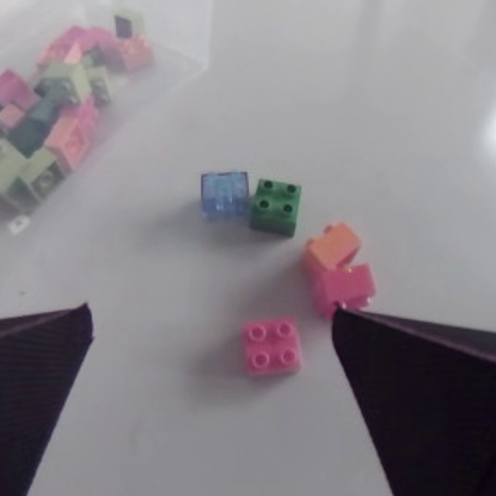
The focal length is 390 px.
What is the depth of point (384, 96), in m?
0.331
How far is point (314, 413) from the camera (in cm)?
20.6
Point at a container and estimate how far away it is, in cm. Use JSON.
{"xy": [46, 33], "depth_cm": 19.7}
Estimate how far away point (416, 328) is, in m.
0.070
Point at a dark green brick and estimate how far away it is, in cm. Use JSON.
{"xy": [273, 208], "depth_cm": 25.7}
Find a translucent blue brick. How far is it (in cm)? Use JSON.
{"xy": [224, 186], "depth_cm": 25.7}
